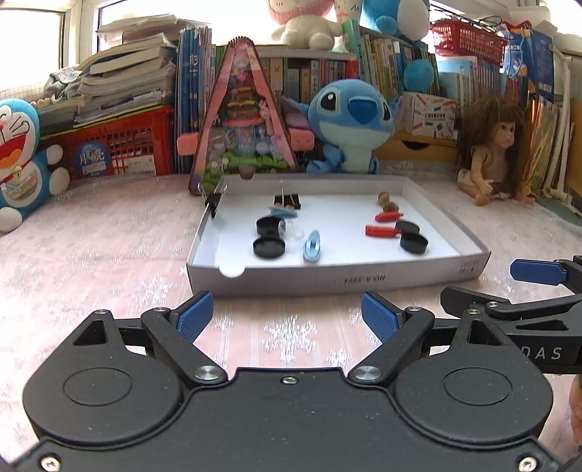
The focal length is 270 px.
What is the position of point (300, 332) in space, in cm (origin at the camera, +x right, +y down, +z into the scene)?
(0.8, 7.9, 19.4)

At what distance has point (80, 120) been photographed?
1.250ft

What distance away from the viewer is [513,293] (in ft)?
0.72

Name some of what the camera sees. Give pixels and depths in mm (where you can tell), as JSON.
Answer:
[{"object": "shallow white box", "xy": [338, 280], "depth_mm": 222}, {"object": "blue plush", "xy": [349, 120], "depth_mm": 385}, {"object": "doll", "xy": [491, 145], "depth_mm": 432}, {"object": "round blue-and-white plush", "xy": [18, 156]}, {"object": "black binder clip", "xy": [287, 200], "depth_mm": 371}, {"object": "pink triangular toy case", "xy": [242, 120], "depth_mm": 390}]

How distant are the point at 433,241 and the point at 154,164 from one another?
48.8 centimetres

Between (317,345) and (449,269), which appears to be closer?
(317,345)

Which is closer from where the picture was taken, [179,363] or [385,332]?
[179,363]

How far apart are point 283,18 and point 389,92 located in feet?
0.97

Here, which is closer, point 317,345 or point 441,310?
point 317,345

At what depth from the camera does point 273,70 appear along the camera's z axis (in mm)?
462

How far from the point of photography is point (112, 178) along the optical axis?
43.3cm

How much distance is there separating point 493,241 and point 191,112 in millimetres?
550

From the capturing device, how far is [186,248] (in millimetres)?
280

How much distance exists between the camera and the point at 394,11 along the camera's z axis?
41.1 centimetres

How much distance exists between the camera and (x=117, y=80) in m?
0.37

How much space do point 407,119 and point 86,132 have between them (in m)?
0.67

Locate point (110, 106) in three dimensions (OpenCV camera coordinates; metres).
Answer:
(-0.333, -0.227, 0.387)

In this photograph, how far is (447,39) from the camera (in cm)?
46.9
